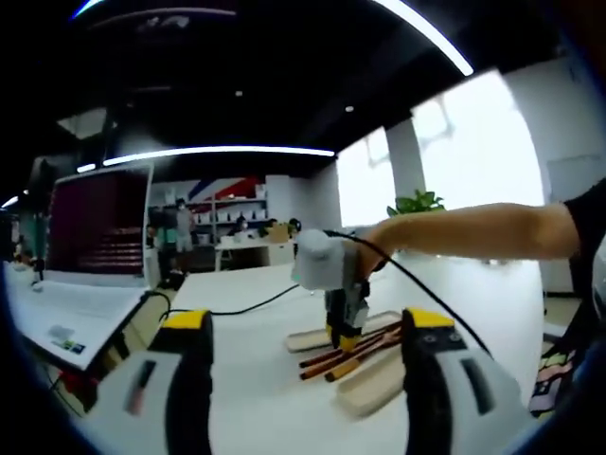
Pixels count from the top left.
1. Estimate how far from the lens the spot at pixel x=428, y=123 is.
(A) 225 cm (B) 159 cm
A
2. Estimate how far from the lens the spot at pixel x=263, y=372 is.
(A) 23 cm (B) 43 cm
A
3. Estimate how far from the lens the spot at pixel x=381, y=130 is.
(A) 316 cm (B) 149 cm (C) 33 cm (D) 70 cm
A
4. Estimate how far from the lens the spot at pixel x=397, y=341 is.
(A) 16 cm (B) 9 cm (C) 47 cm (D) 27 cm
D
